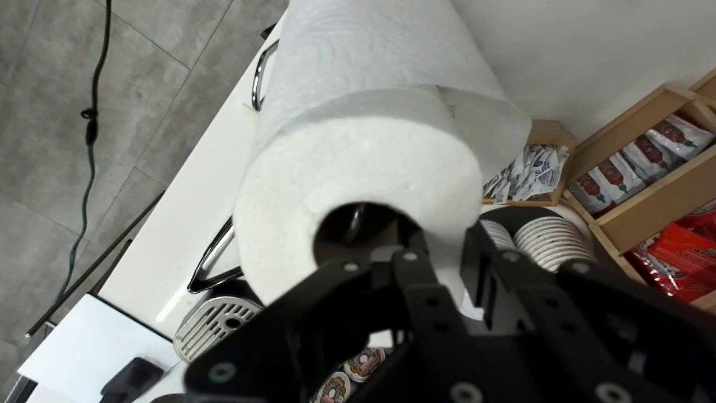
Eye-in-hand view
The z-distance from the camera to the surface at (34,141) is 1459 millimetres.
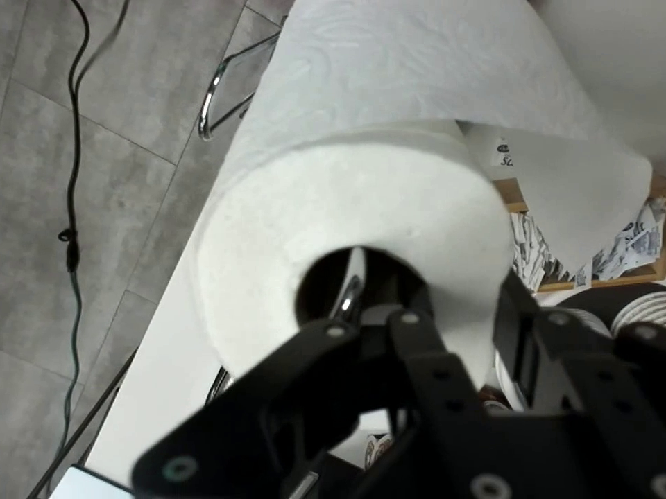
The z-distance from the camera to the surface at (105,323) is 1646 millimetres.
